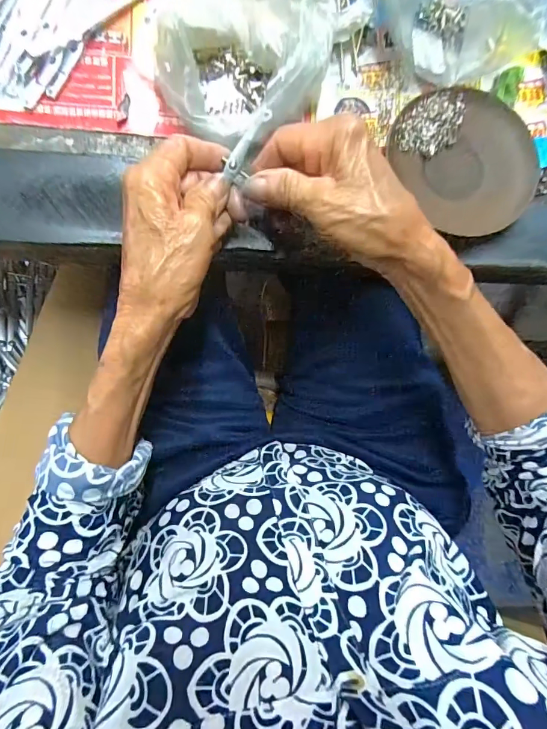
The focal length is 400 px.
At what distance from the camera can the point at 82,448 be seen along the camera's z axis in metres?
0.22

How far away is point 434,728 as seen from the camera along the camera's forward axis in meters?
0.16

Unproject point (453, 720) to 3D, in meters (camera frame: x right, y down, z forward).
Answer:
(0.073, 0.146, 0.165)

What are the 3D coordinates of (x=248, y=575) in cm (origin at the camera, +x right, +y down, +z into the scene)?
(-1.5, 12.5, 23.3)

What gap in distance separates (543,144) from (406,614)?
372mm

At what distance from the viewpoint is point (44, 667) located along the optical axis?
19.4 centimetres

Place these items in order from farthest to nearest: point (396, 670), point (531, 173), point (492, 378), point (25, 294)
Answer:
point (25, 294), point (531, 173), point (492, 378), point (396, 670)

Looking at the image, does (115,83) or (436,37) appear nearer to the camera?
(115,83)

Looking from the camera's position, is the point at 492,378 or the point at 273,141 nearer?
the point at 273,141

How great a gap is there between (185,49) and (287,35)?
67 millimetres

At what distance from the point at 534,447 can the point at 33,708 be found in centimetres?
31.2

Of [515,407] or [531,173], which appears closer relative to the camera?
[515,407]

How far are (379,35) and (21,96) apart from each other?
267 millimetres

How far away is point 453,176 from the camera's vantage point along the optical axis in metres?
0.32

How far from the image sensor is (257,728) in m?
0.16

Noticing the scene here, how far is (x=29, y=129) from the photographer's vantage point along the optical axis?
265 mm

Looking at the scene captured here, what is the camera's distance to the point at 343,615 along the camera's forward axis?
0.695 feet

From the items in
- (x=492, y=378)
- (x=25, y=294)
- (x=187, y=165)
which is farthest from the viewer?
(x=25, y=294)

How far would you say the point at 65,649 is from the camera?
0.21m

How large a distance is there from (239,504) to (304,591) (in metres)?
0.07

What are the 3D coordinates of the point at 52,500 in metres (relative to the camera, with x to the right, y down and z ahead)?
(-0.130, 0.080, 0.226)

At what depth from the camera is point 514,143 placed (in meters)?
0.32

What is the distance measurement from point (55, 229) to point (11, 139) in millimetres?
74
